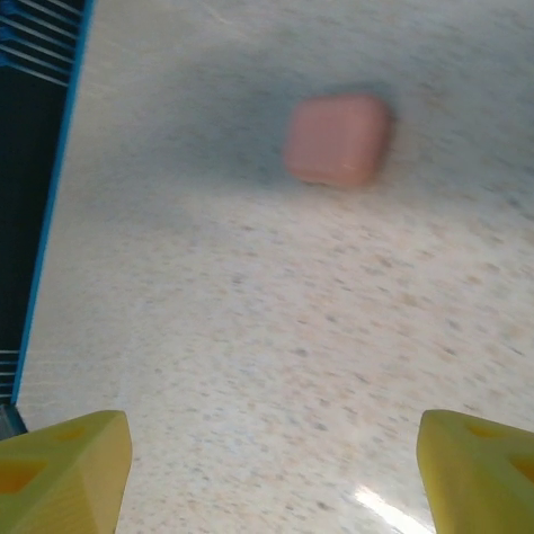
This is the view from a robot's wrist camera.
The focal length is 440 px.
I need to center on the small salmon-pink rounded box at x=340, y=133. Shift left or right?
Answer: Right
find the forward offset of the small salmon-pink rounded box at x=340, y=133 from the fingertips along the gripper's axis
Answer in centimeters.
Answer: About 14.5 centimeters
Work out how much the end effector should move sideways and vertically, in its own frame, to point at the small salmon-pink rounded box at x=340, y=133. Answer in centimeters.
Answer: 3.3 centimeters right and 3.7 centimeters up
